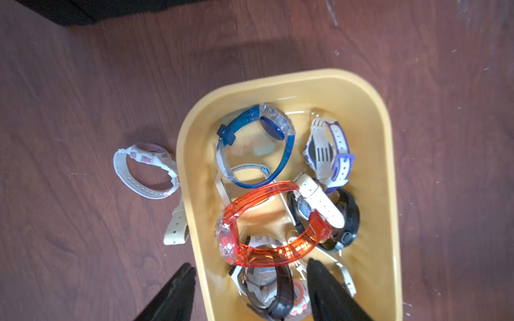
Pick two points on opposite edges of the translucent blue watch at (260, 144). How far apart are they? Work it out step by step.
Physical span ≈ 7.8 cm
Edge pixels: (219, 169), (293, 125)
Span in pixels = √((293 - 219)² + (169 - 125)²) = 86 px
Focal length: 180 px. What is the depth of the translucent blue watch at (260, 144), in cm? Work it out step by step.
Distance from the camera = focal length × physical span / span in pixels = 180 × 7.8 / 86 = 16.3 cm
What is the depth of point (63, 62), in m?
0.188
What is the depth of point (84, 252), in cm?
21.3
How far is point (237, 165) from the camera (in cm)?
20.0
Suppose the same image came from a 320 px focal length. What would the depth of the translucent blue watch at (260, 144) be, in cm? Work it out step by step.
Distance from the camera = focal length × physical span / span in pixels = 320 × 7.8 / 86 = 29.0 cm
